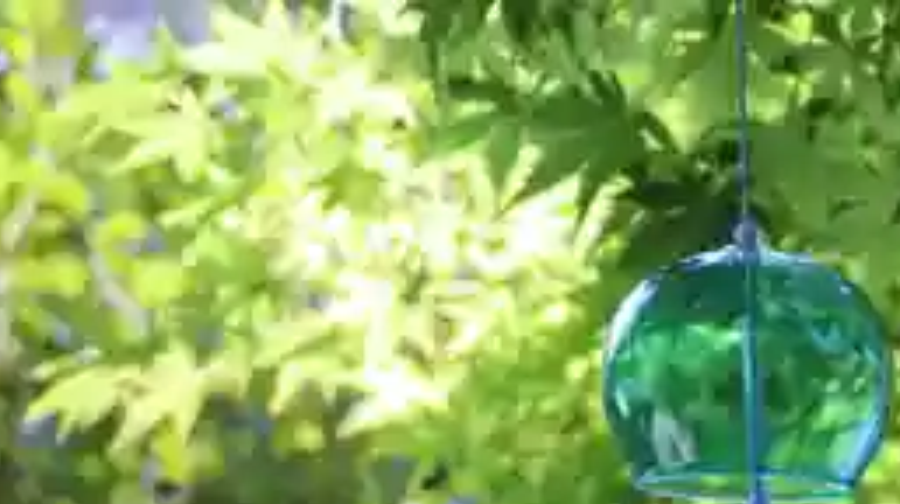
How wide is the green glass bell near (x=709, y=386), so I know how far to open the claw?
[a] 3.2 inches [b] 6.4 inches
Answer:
a
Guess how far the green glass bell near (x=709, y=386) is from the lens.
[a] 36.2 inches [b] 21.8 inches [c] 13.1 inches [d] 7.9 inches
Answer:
a
